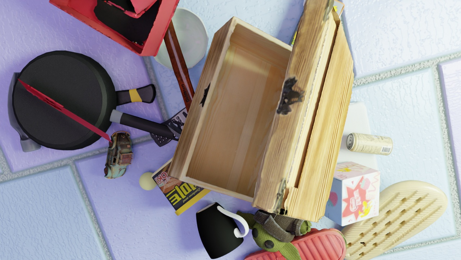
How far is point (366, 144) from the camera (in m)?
0.646
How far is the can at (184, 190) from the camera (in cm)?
69.8
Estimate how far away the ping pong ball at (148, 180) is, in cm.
73.0
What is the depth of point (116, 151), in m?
0.689
